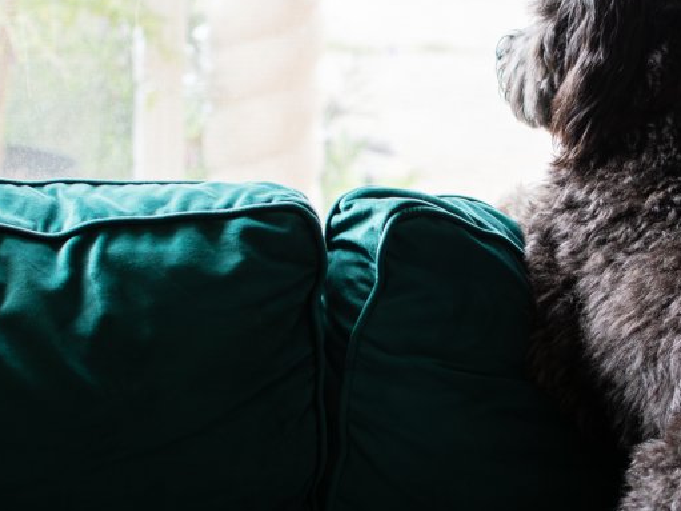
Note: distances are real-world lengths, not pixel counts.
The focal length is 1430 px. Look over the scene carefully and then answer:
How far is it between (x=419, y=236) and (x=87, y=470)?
51cm

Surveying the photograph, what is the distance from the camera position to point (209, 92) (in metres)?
2.62

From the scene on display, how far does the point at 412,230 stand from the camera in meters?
1.88

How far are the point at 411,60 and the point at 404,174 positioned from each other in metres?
0.22

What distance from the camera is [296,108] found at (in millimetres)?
2646

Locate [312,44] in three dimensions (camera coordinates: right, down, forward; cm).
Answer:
(-5, -38, 263)

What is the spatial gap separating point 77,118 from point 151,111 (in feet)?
0.42

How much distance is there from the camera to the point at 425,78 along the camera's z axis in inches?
106

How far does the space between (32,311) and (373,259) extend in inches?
17.0

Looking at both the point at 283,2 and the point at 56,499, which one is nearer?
the point at 56,499

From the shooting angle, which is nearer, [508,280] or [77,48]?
[508,280]

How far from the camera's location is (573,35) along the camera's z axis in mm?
1855

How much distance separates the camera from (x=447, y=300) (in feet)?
6.15

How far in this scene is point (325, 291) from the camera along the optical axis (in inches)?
76.3

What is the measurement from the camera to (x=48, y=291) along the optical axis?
1.81m

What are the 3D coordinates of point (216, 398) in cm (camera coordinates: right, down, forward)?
(-15, 18, 181)

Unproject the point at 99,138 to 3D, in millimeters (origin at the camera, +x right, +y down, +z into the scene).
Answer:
(-425, -208, 2590)

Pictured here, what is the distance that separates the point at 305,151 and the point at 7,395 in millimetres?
1033

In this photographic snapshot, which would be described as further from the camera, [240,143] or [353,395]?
[240,143]

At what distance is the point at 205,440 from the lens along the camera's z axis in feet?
5.94

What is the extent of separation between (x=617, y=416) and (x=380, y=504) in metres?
0.34
